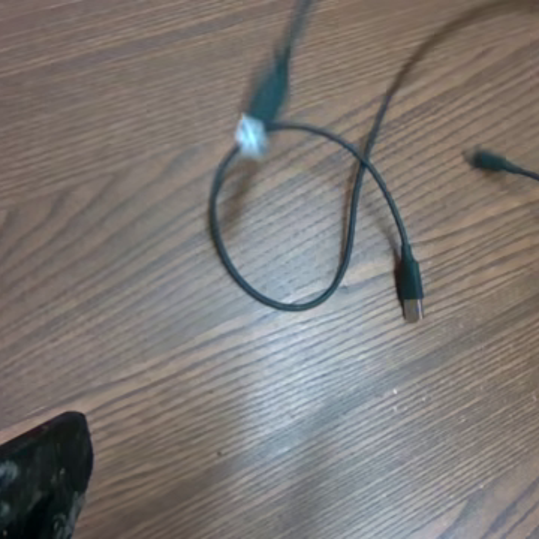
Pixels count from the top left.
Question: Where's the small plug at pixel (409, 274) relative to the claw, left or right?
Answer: Horizontally, the small plug at pixel (409, 274) is offset from the gripper to the right.

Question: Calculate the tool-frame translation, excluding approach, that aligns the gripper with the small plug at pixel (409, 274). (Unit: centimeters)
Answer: In the gripper's own frame, pointing the fingers straight at the small plug at pixel (409, 274) calls for a shift of 4.7 centimeters to the right and 7.5 centimeters down.

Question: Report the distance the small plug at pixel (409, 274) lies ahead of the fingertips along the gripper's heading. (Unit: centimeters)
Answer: The gripper's remaining advance to be level with the small plug at pixel (409, 274) is 22.3 centimeters.

